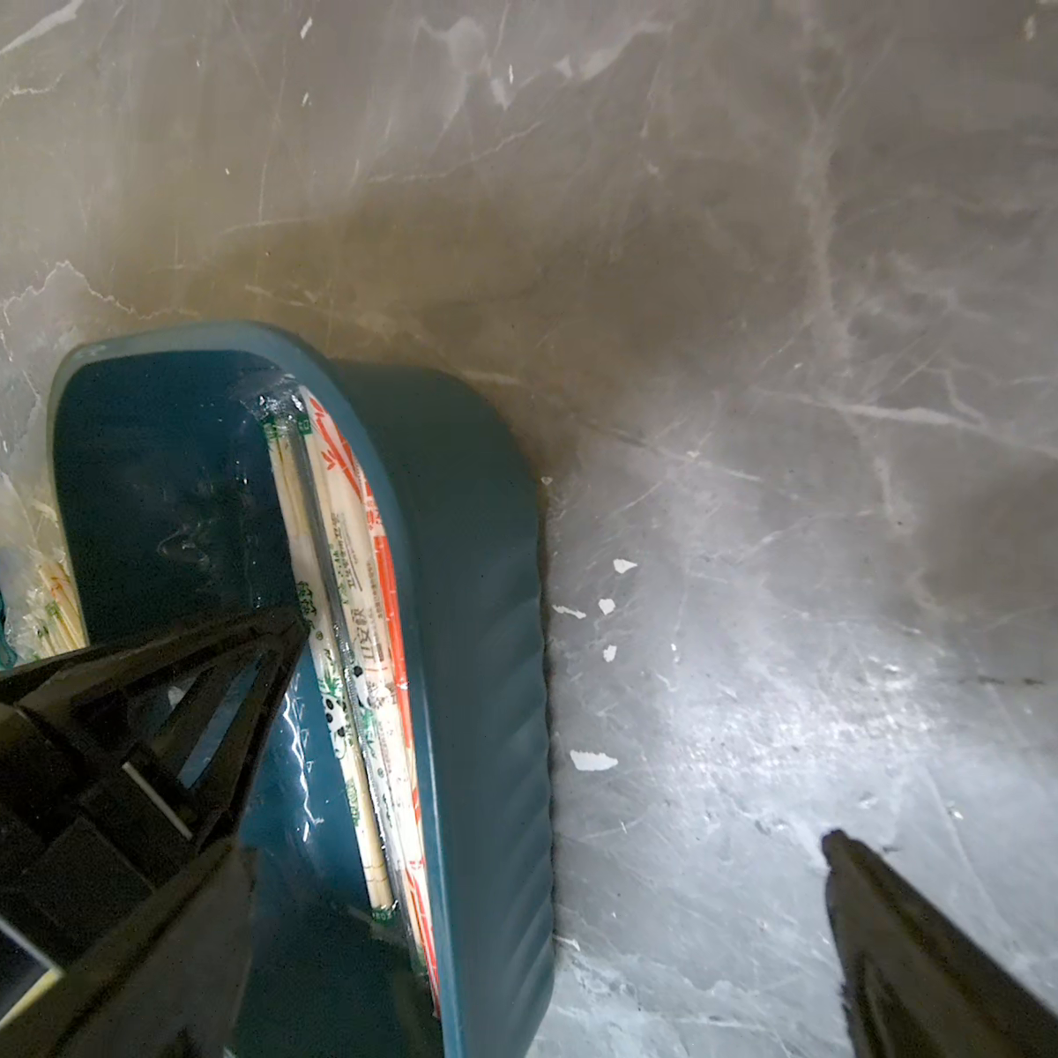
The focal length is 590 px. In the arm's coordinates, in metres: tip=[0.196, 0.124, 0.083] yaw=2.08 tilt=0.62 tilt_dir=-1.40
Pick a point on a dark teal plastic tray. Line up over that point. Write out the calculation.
Dark teal plastic tray: pixel (163, 472)
Going straight down, the gripper lands at: (687, 664)
Error right in the image ≈ -0.183 m
Error up in the image ≈ 0.036 m
Image right, in the arm's axes = (cos(yaw), sin(yaw)) = (cos(2.08), sin(2.08)) = (-0.487, 0.873)
Image up, in the arm's axes = (-sin(yaw), cos(yaw)) = (-0.873, -0.487)
Move = error right × image right + error up × image up = -0.183 × (-0.487, 0.873) + 0.036 × (-0.873, -0.487) = (0.058, -0.177) m
Goal = tip + move = (0.196, 0.124) + (0.058, -0.177) = (0.254, -0.053) m
Length of the move = √(0.058² + (-0.177)²) = 0.186 m
Already lined up (within 0.02 m)? 0.186 ≥ 0.02, so no
